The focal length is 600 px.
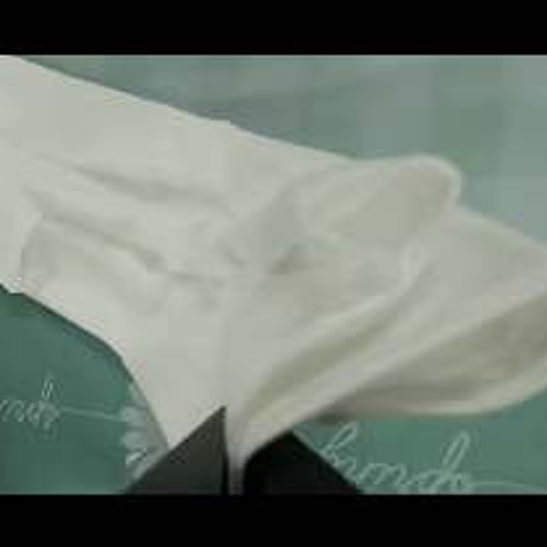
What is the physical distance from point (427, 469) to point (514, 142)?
0.628ft

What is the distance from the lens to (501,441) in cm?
34.1

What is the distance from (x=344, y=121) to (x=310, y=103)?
0.026 metres

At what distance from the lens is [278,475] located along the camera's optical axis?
14.0 cm

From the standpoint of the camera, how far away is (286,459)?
0.148 meters

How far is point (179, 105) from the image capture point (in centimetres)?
43.5

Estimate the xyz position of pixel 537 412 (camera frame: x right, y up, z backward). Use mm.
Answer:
(144, -76, -336)

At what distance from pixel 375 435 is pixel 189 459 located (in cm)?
24.2

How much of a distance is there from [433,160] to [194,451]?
0.864ft

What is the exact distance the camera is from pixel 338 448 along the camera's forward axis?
373 mm

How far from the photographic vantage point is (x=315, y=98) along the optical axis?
0.389 metres

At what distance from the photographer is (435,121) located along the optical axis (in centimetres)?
36.0

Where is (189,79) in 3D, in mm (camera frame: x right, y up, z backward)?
(-59, 136, -428)

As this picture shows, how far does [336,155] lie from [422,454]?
0.189m

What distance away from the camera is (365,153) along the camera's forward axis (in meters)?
0.378

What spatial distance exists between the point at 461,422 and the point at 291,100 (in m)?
0.225

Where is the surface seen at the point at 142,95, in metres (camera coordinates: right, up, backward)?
(-0.097, 0.132, -0.447)

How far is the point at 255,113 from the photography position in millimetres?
407
